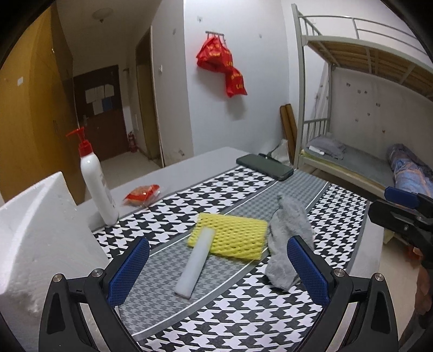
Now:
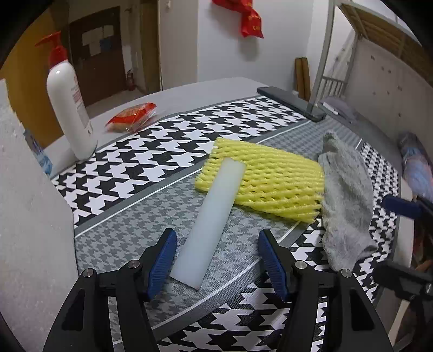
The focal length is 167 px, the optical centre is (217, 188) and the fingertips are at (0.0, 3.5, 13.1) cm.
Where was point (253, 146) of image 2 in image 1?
[221, 217]
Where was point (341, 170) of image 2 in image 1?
[286, 220]
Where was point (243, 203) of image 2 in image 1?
[215, 252]
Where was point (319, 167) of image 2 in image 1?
[263, 223]
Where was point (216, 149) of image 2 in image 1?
[199, 220]
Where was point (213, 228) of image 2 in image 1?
[195, 266]
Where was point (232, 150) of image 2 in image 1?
[209, 221]
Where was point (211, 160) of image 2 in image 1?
[196, 228]
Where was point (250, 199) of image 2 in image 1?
[219, 249]
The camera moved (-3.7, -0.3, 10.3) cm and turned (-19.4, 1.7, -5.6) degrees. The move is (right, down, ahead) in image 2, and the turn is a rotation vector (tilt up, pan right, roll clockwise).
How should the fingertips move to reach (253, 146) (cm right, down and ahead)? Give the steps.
Match in image 1: (221, 217)
Lens distortion: small
Corrected for the turn = (221, 217) rotated by (19.4, -1.7, 5.6) degrees = (216, 160)
Disparity in x = 216 − 253 = -37 px
Pixels from centre = 216 − 217 = -1 px
Depth = (focal length × move right − pixels from centre × move ahead) ÷ disparity = (167 × (-3.7) − (-1) × 10.3) ÷ (-37) = (-617.9 − (-10.3)) ÷ (-37) = -607.6 ÷ (-37) = 16.4 cm
Right of the camera ≈ 3.7 cm
Down from the camera ≈ -4.3 cm
From the fingertips = (right, down, depth) − fingertips = (3.7, -4.3, 16.4) − (0.0, 3.5, 13.1) = (3.7, -7.8, 3.3) cm
Between the fingers? no
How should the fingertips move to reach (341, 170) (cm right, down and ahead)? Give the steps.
Match in image 1: (286, 220)
Lens distortion: too large to triangulate
Estimated depth ≈ 14.5 cm
Right of the camera ≈ 13.5 cm
Down from the camera ≈ -2.0 cm
From the fingertips = (right, down, depth) − fingertips = (13.5, -2.0, 14.5) − (0.0, 3.5, 13.1) = (13.5, -5.5, 1.4) cm
Between the fingers? no
